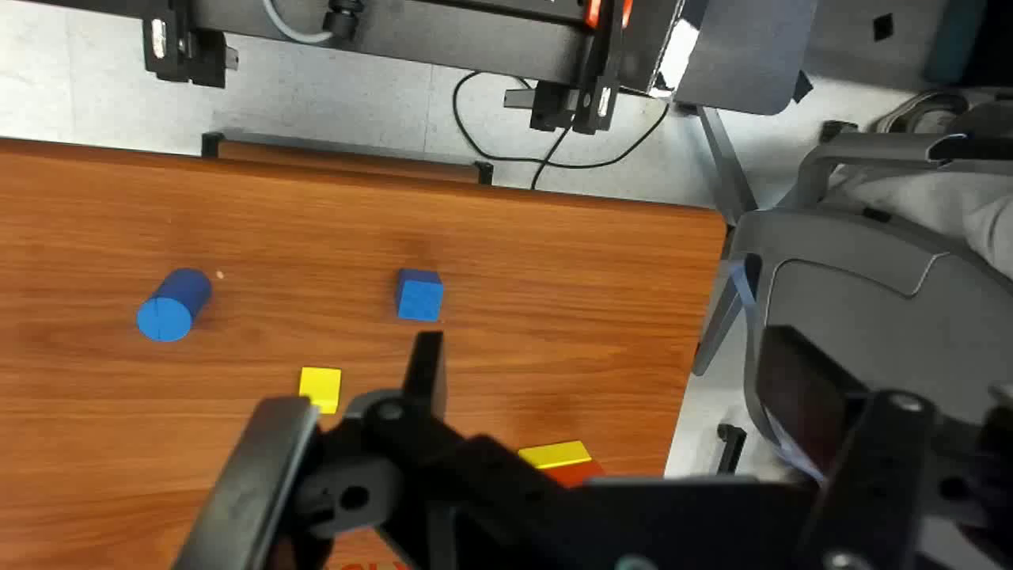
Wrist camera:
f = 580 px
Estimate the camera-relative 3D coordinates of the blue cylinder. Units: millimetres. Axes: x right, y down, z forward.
(-207, 17, 355)
